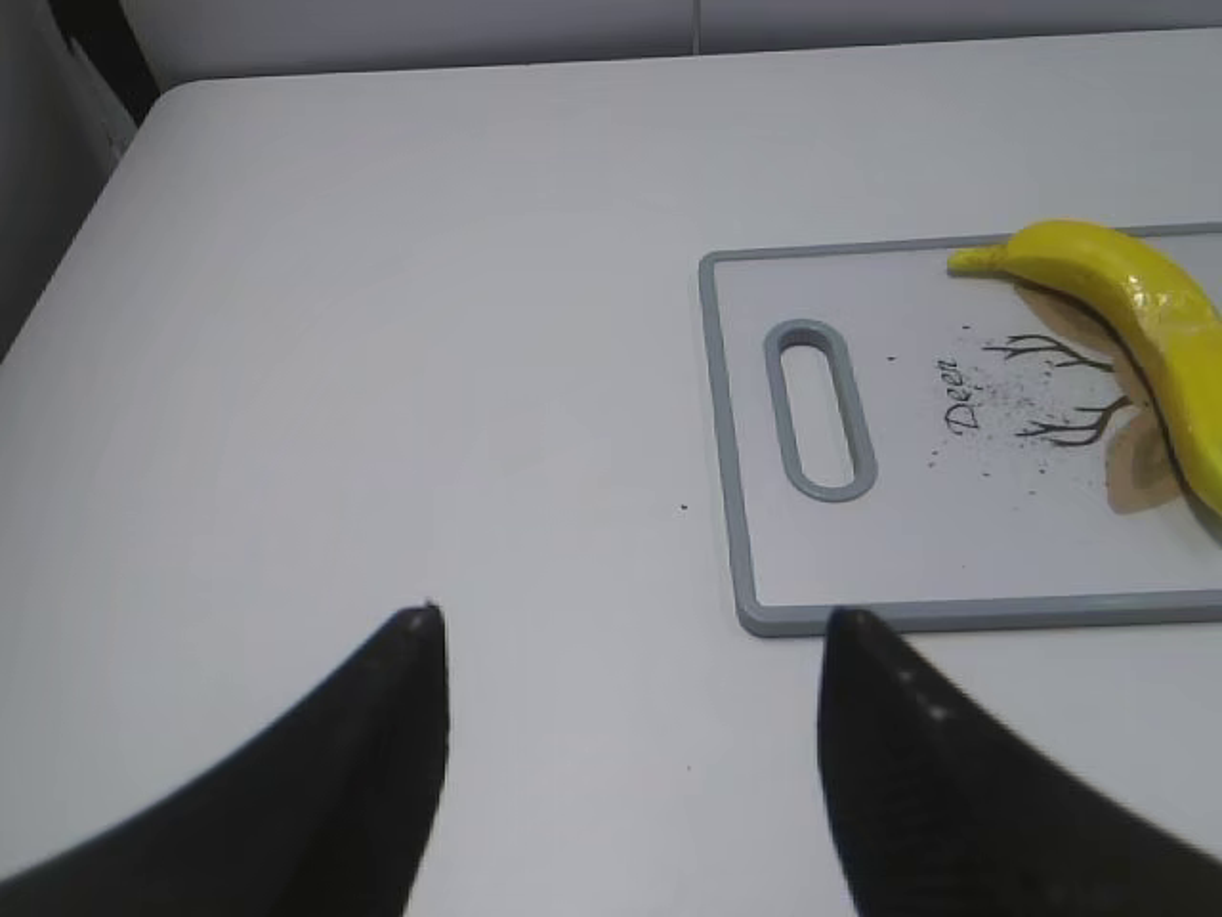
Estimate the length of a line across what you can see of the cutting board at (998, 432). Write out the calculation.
True size ≈ 19.7 cm
Edge pixels: (718, 445), (1157, 425)
Size in pixels = √((1157 - 718)² + (445 - 425)²) = 439 px
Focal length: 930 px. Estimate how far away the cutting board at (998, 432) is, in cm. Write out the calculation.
Depth = focal length × true size / size in pixels = 930 × 19.7 / 439 = 41.7 cm
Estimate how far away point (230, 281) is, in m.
0.532
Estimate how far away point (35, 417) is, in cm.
47.2
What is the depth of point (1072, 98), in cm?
60.3
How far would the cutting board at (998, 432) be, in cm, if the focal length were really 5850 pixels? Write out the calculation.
Depth = focal length × true size / size in pixels = 5850 × 19.7 / 439 = 262.5 cm
